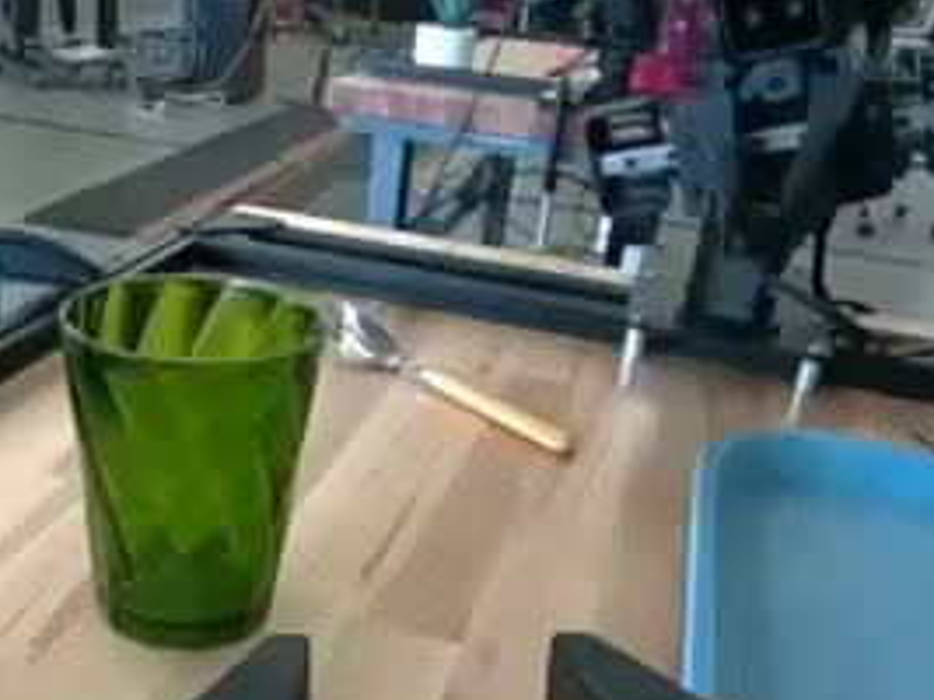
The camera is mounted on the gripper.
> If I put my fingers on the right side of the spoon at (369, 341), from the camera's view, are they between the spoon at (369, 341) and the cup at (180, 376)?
no
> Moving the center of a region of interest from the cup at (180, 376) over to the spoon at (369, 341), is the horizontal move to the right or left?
right
